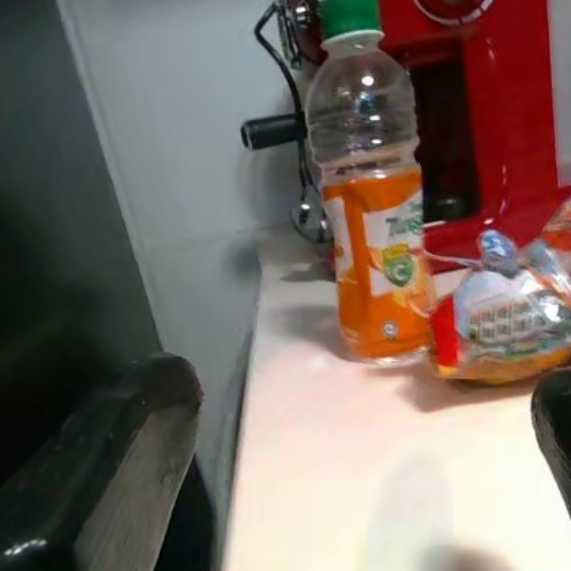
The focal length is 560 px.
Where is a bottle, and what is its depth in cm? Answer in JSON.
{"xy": [372, 203], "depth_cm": 28.2}
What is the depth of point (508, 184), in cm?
46.8
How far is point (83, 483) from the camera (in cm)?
6.2
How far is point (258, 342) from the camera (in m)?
0.369
